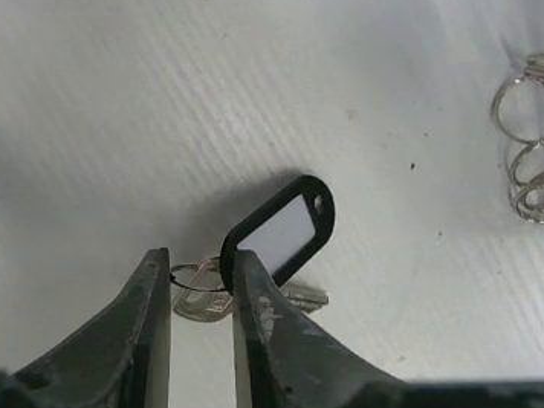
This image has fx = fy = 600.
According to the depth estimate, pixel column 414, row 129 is 0.189 m from the camera.
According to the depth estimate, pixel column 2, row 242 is 0.147 m from the camera.
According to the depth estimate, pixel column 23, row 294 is 0.152 m from the camera.
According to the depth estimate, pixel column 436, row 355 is 0.211 m from the camera.
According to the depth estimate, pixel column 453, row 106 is 0.193 m from the camera.
